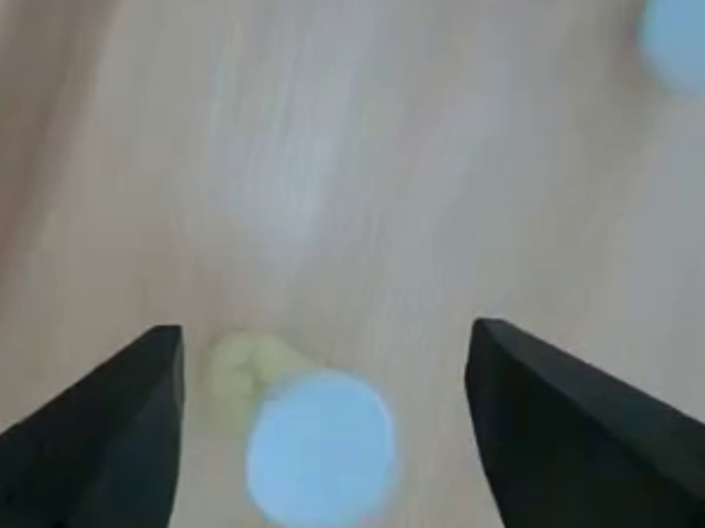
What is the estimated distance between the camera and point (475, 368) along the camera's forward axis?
0.350 feet

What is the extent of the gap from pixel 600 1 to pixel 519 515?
6.18 inches

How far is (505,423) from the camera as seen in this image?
3.80 inches

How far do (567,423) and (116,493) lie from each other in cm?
4.6

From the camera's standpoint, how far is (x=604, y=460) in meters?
0.08

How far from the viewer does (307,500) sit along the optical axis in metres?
0.12

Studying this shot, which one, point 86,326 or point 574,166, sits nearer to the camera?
point 86,326

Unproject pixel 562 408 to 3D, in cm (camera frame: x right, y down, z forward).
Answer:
(2.1, 1.5, 8.4)

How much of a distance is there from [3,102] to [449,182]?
193 millimetres

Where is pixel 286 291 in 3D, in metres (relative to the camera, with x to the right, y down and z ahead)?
(-0.016, 0.006, 0.182)

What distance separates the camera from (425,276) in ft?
0.64

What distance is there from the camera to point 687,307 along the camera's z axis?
0.22m

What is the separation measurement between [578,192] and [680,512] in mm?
152

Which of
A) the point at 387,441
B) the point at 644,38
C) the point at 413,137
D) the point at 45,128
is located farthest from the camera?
the point at 45,128

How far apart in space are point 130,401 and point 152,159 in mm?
100

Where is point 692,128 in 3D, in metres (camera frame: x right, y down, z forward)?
(0.092, -0.038, 0.221)

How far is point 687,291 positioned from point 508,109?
7.4 centimetres

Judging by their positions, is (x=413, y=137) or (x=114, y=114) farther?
(x=413, y=137)

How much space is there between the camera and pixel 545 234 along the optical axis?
0.21 m

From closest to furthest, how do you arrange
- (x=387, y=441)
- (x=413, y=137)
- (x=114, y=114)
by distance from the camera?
(x=387, y=441) < (x=114, y=114) < (x=413, y=137)

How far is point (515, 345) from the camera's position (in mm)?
100

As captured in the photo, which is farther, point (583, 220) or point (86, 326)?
point (583, 220)

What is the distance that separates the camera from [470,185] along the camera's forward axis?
19.8cm
